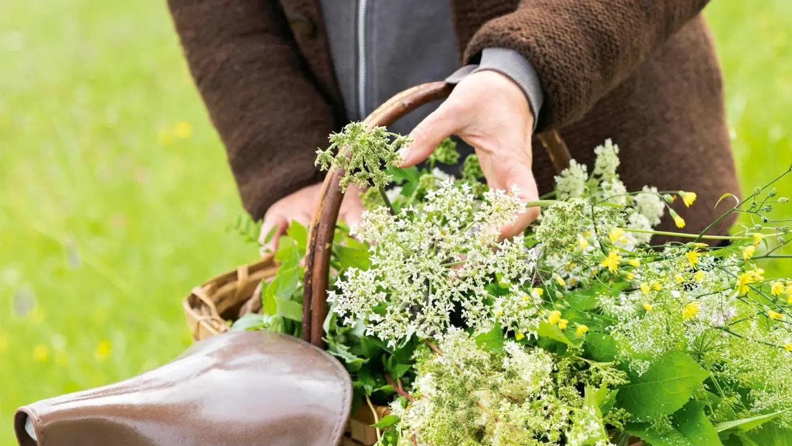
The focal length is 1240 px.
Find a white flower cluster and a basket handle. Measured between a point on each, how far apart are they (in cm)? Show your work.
White flower cluster: pixel (437, 266), depth ~ 95.4 cm
Basket handle: pixel (335, 203), depth ~ 100.1 cm
Gap across the image ~ 10.0 cm
Depth gap = 100.1 - 95.4 = 4.7 cm
Distance = sqrt(gap across the image**2 + depth gap**2) = sqrt(10.0**2 + 4.7**2) = 11.0 cm
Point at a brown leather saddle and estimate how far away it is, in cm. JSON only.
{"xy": [198, 421], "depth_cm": 95.3}
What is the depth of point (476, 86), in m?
1.070
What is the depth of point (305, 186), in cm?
145.5
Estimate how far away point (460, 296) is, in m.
0.959
